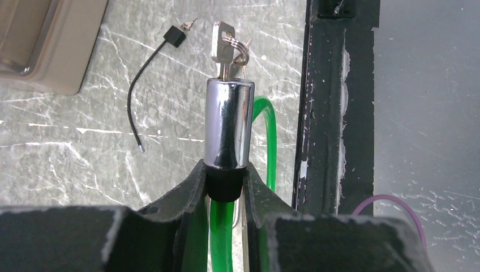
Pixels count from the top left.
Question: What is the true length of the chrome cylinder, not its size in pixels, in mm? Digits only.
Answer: 40

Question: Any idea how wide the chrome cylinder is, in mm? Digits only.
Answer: 21

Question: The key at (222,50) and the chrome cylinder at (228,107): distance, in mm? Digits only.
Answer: 24

